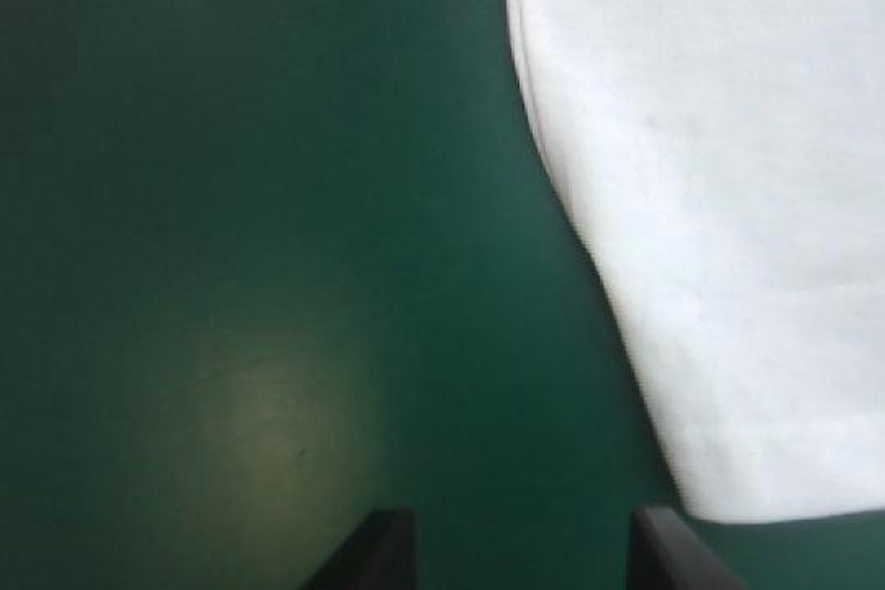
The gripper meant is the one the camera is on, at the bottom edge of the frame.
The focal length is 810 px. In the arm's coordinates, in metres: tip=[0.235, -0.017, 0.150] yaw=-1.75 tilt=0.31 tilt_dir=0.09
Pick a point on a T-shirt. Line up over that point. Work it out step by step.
T-shirt: pixel (787, 246)
Spot straight below the gripper: (550, 465)
Error right in the image ≈ 0.055 m
Error up in the image ≈ 0.050 m
Image right, in the arm's axes = (cos(yaw), sin(yaw)) = (cos(-1.75), sin(-1.75)) = (-0.178, -0.984)
Image up, in the arm's axes = (-sin(yaw), cos(yaw)) = (0.984, -0.178)
Move = error right · image right + error up · image up = 0.055 · (-0.178, -0.984) + 0.050 · (0.984, -0.178) = (0.039, -0.063) m
Goal = tip + move = (0.235, -0.017) + (0.039, -0.063) = (0.274, -0.080) m
Length of the move = √(0.039² + (-0.063)²) = 0.074 m
Lined up already (within 0.02 m)? 0.074 ≥ 0.02, so no
